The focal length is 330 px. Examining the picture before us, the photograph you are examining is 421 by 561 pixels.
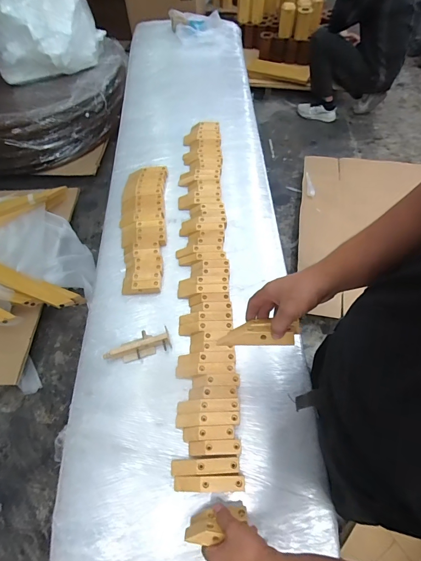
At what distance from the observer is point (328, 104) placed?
2.24m

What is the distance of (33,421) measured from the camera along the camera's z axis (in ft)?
4.39

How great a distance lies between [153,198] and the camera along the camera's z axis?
982mm

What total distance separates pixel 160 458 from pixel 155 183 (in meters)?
0.76

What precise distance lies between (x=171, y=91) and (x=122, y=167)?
0.45 m

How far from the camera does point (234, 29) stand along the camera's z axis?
5.457ft

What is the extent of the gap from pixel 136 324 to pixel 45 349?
0.96 meters

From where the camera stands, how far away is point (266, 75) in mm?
2436

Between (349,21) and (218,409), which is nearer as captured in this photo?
(218,409)

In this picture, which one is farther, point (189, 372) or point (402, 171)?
point (402, 171)

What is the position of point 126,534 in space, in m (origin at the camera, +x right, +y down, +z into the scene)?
(-0.149, 0.449, 0.576)

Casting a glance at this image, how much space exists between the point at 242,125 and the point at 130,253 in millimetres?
703

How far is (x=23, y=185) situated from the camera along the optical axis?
2104 millimetres

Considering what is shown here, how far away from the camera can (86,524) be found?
0.59m

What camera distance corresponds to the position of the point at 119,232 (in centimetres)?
94.0

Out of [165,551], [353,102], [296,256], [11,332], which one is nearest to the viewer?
[165,551]

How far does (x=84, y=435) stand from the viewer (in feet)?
2.15

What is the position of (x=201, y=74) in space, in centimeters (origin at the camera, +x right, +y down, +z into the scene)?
(-3.8, -87.1, 137.3)

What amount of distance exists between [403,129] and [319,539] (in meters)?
2.44

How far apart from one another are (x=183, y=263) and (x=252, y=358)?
1.016 feet

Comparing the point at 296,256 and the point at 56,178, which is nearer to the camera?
the point at 296,256

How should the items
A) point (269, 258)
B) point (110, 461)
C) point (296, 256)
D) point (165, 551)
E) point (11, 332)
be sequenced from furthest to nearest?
point (296, 256), point (11, 332), point (269, 258), point (110, 461), point (165, 551)

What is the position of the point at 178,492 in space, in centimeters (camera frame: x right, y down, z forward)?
(-5.8, 39.4, 60.4)
